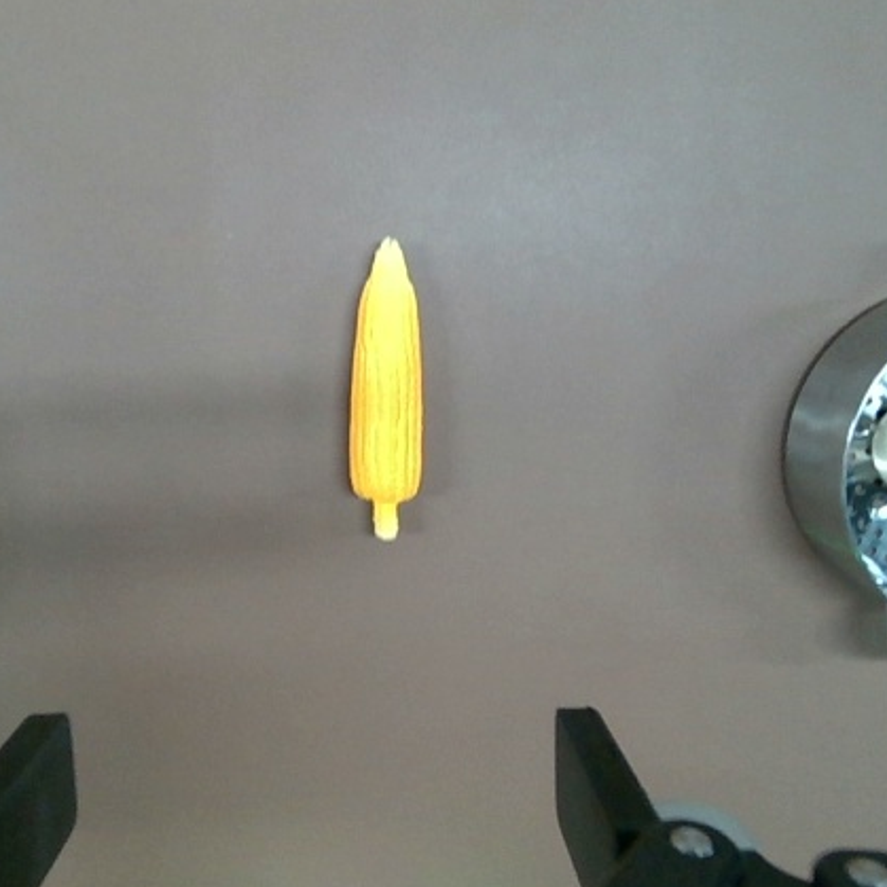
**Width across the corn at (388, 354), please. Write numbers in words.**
five centimetres

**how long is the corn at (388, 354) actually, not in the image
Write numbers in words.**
twenty-one centimetres

